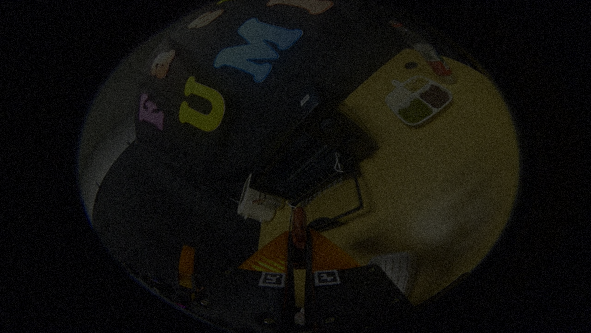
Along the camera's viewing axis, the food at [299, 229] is 11.8 centimeters out.
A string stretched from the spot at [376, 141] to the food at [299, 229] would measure 32.3 centimeters.
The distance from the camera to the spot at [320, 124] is 26.6 centimeters.
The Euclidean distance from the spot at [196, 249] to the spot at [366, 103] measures 150.4 centimeters.
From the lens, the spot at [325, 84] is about 49.0 centimeters away.
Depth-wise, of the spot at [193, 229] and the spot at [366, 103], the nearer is the spot at [366, 103].
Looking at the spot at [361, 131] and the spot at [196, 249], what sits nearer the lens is the spot at [361, 131].
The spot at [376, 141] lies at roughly 33.2 centimeters from the camera.
